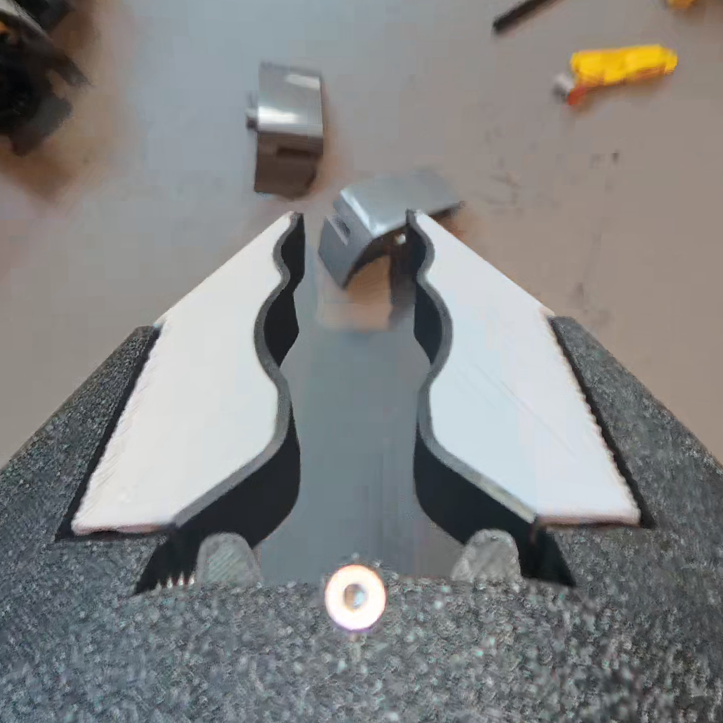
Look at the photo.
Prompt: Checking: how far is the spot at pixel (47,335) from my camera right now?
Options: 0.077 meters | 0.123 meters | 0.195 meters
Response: 0.195 meters

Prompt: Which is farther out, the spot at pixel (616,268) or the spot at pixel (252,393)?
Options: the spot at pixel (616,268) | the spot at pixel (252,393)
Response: the spot at pixel (616,268)

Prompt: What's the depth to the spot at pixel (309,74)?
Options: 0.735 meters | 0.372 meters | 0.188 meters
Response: 0.188 meters

